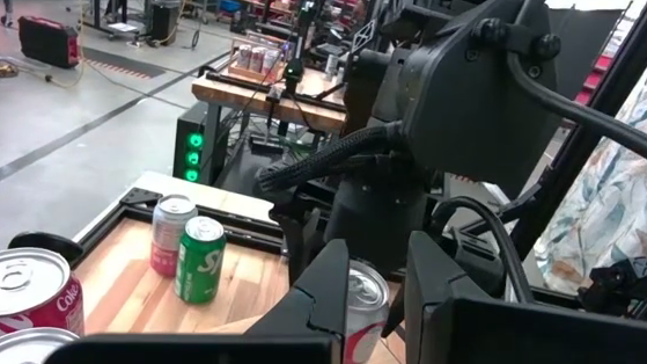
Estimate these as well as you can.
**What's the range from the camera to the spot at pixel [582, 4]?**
3360 millimetres

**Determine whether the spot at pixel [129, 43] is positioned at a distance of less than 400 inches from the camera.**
yep

